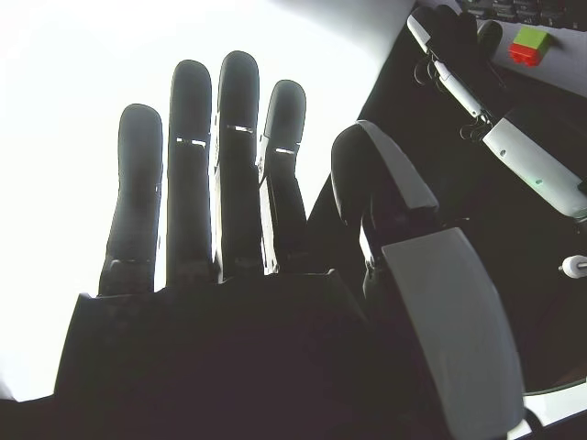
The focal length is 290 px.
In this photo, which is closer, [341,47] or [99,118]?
[99,118]

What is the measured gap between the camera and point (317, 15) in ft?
1.27

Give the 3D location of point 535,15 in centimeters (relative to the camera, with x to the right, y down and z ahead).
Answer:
(20.2, -18.6, 22.6)

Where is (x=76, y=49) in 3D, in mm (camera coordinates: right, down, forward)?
(-217, -186, 273)

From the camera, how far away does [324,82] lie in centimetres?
46.6

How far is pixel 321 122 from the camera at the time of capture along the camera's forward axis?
0.51m

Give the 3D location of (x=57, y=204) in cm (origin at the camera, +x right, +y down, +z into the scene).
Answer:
(-28.5, -3.8, 33.7)

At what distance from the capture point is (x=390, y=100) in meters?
0.55

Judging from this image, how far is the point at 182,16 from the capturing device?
0.31 metres

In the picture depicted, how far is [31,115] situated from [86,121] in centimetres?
4.9

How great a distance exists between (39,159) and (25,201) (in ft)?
0.18

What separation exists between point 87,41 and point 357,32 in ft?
1.20

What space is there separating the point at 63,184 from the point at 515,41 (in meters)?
0.57

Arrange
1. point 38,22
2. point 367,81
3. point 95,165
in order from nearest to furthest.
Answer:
point 38,22 → point 95,165 → point 367,81

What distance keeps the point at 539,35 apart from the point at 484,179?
0.27m

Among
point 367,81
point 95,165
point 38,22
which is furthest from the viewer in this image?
point 367,81

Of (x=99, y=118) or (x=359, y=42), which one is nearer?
(x=99, y=118)

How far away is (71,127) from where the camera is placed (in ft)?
1.01

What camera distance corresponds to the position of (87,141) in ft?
1.06

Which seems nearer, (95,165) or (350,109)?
(95,165)

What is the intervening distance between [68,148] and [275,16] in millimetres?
297

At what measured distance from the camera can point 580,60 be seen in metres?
0.34

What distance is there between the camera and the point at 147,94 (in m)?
0.33
